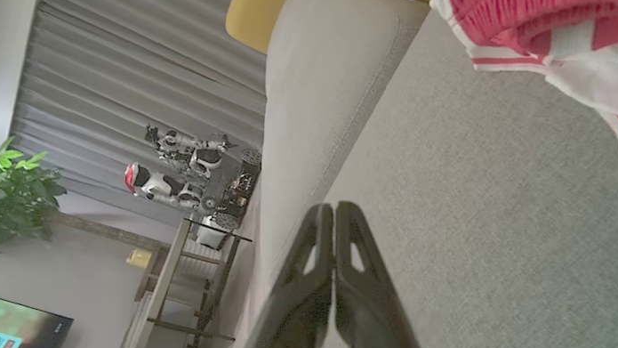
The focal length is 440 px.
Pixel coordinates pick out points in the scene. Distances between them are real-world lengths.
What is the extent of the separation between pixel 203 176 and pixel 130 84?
104.1cm

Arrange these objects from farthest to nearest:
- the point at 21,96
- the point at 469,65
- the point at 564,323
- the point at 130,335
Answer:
the point at 21,96
the point at 130,335
the point at 469,65
the point at 564,323

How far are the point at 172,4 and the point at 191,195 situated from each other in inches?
63.81

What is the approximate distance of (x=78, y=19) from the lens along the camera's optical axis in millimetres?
3660

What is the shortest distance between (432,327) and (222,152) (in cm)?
359.4

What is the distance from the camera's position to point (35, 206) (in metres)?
3.430

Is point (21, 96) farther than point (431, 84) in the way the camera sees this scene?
Yes

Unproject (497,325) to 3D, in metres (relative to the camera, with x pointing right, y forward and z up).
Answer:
(0.085, 0.193, -0.069)

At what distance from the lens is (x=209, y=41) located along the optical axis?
12.441 feet

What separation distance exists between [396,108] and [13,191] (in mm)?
3752

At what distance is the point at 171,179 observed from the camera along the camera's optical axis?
4067 mm

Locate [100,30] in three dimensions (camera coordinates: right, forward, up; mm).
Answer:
(-1724, 3702, 1183)

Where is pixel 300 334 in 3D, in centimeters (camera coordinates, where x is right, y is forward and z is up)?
(-0.1, 6.9, -2.5)

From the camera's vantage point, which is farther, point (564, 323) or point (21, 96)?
point (21, 96)

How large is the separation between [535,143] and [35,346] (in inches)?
127.22

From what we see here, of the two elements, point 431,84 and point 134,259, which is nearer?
point 431,84

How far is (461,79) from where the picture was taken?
0.291 metres

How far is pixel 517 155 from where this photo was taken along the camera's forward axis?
0.706 feet

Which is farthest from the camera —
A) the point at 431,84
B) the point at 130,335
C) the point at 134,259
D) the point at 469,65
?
the point at 134,259

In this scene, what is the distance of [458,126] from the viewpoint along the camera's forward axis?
0.896ft

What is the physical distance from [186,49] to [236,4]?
105.8 cm

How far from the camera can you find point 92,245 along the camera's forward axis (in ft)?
12.201

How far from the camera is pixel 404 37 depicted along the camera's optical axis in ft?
2.080
